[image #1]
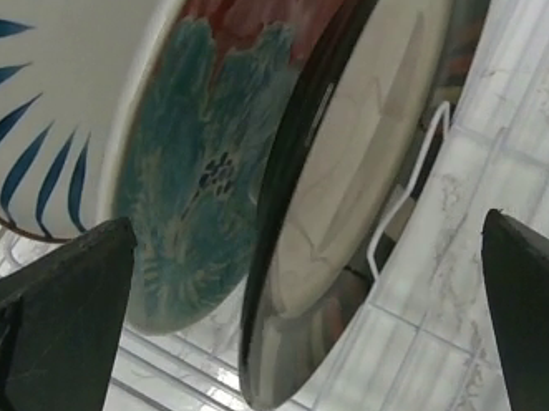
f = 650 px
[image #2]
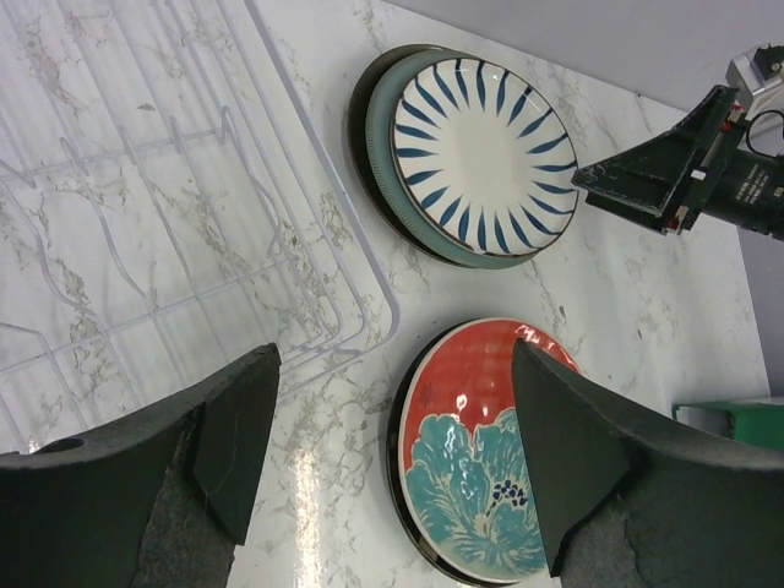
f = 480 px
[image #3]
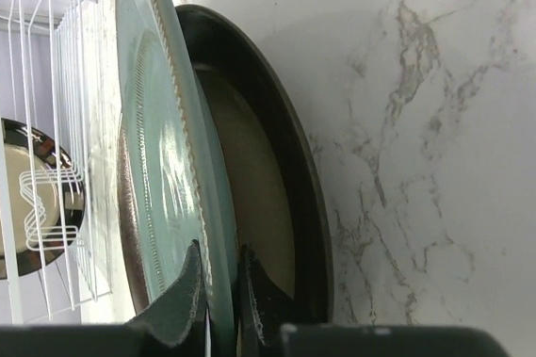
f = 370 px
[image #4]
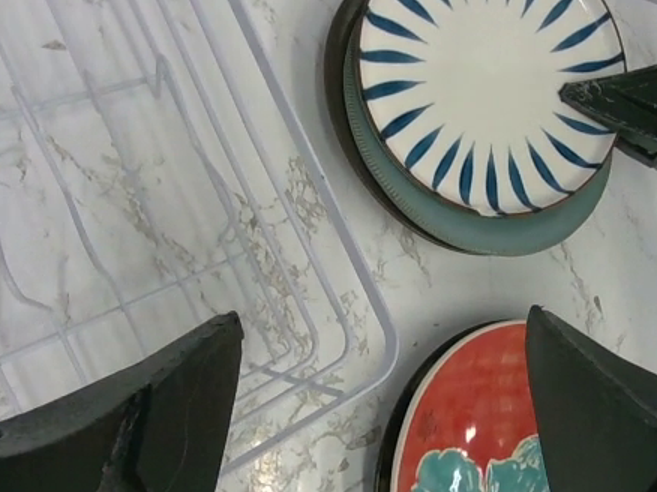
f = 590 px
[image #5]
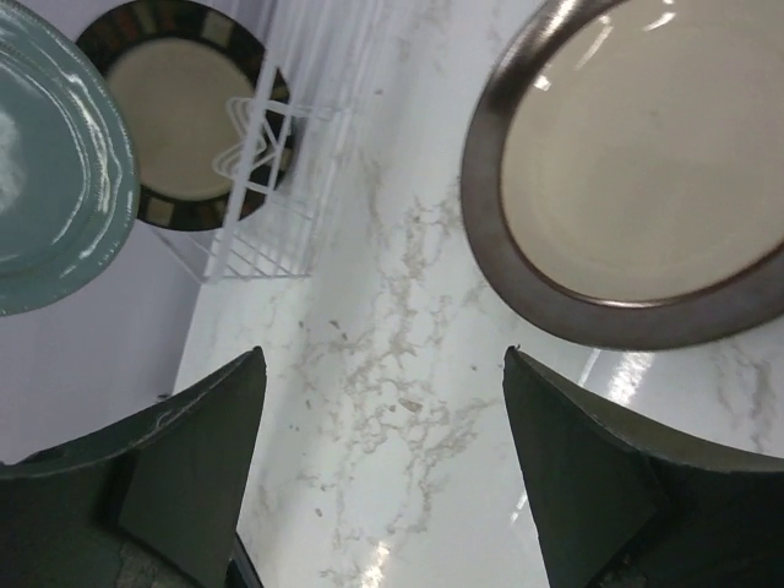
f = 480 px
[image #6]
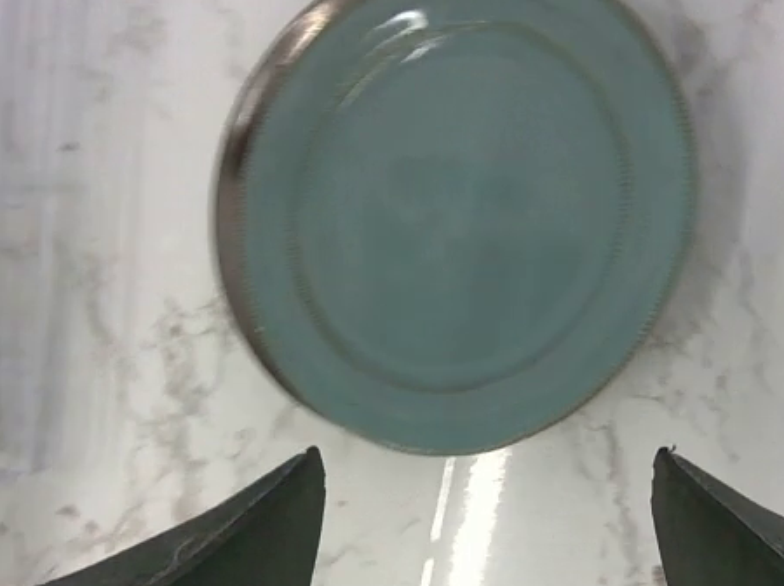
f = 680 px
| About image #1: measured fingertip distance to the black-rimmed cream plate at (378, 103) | 13.4 centimetres |
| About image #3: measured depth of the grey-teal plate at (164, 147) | 21.2 centimetres |
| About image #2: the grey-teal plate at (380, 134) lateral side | left |
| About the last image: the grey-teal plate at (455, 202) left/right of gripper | left |
